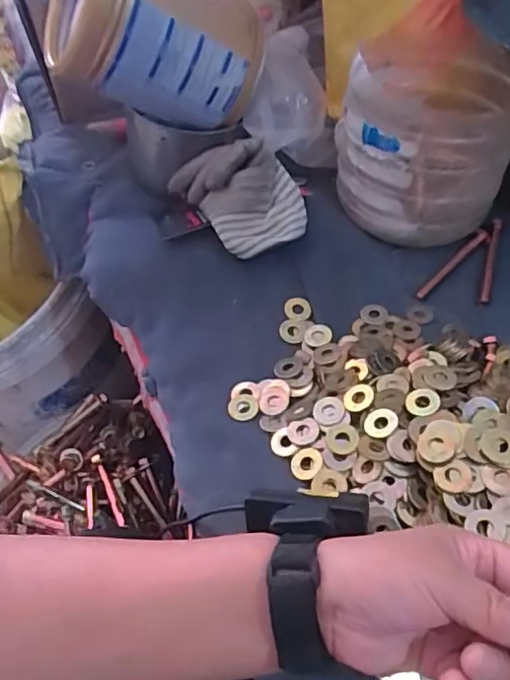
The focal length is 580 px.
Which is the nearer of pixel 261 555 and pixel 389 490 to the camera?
pixel 261 555

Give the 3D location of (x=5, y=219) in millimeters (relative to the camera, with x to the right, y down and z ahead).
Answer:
(-286, -138, 692)

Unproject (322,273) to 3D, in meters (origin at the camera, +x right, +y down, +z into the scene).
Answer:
(0.062, -0.061, 0.532)

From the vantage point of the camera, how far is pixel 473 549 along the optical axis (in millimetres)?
290

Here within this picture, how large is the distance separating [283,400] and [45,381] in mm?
385

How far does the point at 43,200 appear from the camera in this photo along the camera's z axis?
67.9 cm

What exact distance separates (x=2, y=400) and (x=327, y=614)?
577 millimetres

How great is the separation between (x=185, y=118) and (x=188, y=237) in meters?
0.117

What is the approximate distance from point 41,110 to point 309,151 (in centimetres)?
44.7

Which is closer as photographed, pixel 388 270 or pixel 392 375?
pixel 392 375

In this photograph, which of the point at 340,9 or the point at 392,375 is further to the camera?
the point at 340,9

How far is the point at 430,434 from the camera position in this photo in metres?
0.387

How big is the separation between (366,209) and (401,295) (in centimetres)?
9.4

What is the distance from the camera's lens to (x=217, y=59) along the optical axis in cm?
52.3

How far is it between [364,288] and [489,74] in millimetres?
257

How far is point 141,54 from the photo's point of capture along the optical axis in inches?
21.06

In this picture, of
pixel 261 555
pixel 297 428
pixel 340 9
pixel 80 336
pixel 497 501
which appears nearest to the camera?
pixel 261 555

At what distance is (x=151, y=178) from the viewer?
64.7 cm

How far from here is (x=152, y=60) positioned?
1.757 feet

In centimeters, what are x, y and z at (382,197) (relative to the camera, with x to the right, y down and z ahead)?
(11.9, -13.3, 54.2)

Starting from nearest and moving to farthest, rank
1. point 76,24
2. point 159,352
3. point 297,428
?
point 297,428 → point 159,352 → point 76,24

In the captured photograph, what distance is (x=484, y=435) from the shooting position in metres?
0.380

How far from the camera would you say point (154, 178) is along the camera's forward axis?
0.647 metres
